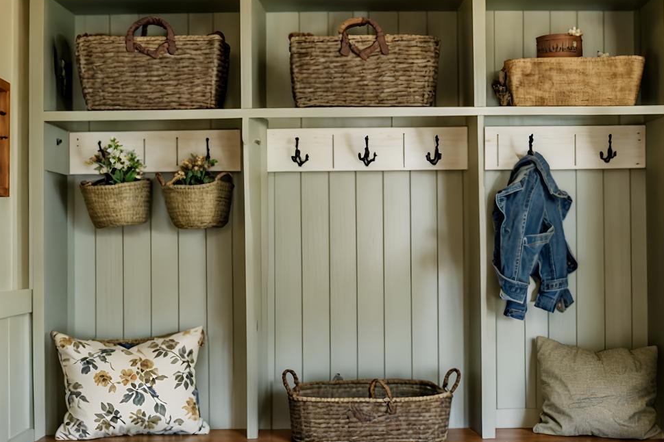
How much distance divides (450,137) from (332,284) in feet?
2.28

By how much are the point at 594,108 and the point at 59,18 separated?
74.3 inches

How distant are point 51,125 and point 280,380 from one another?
3.98 feet

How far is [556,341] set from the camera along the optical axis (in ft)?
9.50

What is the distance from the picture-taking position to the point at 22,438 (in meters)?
2.66

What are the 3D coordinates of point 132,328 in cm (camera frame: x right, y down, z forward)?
(-74, 40, 298)

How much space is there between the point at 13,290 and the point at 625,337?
7.07ft

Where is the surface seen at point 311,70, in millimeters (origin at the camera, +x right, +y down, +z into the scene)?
(-66, -497, 2681)

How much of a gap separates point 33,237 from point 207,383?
31.5 inches

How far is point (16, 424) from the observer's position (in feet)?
8.68

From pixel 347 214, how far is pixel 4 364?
4.13 ft

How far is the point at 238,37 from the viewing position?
9.90 ft

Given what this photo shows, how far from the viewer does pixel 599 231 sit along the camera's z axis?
9.54ft

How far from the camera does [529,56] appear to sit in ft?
9.71

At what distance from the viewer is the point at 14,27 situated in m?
2.78

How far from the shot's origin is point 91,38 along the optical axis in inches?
107

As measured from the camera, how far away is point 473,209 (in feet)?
9.05

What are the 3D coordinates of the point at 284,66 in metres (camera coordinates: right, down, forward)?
(-0.17, -0.57, 2.99)
